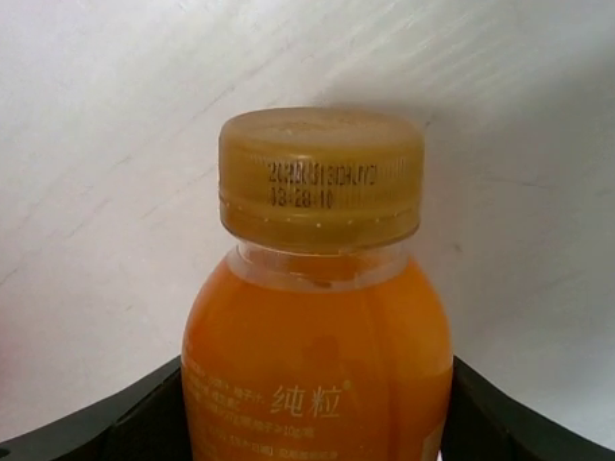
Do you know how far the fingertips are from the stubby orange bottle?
4.7 cm
